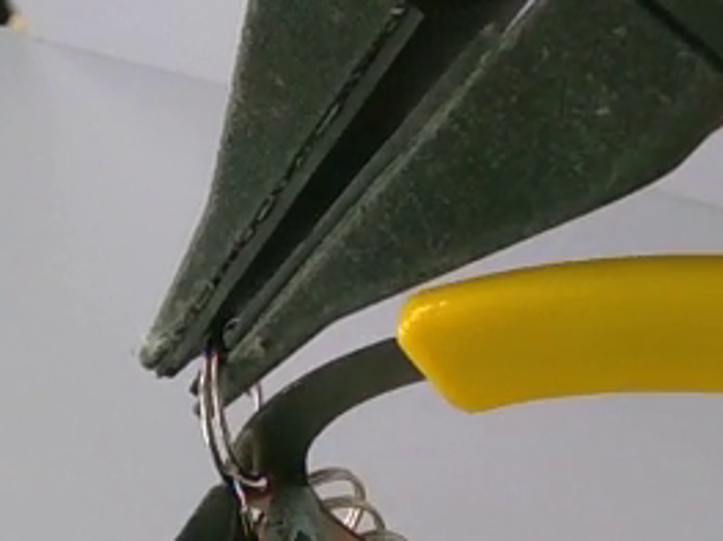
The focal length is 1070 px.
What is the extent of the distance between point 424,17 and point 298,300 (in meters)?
0.036

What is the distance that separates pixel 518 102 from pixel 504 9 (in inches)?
0.41

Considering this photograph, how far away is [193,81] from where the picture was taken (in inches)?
36.23

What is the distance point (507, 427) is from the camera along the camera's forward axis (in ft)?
2.482

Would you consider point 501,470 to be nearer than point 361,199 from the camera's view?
No

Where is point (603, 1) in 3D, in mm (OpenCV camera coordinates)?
(22, -24, 98)

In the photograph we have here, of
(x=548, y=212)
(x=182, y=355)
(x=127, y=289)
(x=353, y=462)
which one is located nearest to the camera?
(x=548, y=212)

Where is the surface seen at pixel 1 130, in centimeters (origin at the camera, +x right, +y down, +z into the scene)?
(-30.0, -11.6, 88.5)

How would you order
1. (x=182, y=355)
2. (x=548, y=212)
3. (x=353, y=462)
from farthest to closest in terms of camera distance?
(x=353, y=462) → (x=182, y=355) → (x=548, y=212)

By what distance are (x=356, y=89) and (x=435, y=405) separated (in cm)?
66.3

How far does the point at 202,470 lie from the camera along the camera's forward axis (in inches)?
28.75

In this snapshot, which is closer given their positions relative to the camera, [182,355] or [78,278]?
[182,355]

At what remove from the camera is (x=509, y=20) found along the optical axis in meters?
0.106

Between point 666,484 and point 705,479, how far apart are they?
0.091 ft

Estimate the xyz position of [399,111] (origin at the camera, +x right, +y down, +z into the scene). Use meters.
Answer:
(0.004, -0.017, 0.115)

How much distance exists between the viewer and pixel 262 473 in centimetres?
14.1

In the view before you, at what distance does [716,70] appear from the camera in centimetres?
9.7

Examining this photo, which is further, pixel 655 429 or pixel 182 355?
pixel 655 429

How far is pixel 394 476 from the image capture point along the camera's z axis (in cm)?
73.3

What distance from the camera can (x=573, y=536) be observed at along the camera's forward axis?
715 millimetres

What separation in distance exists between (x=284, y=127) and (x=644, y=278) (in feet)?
0.162

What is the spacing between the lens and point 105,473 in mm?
727

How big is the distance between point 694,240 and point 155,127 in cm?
44.4
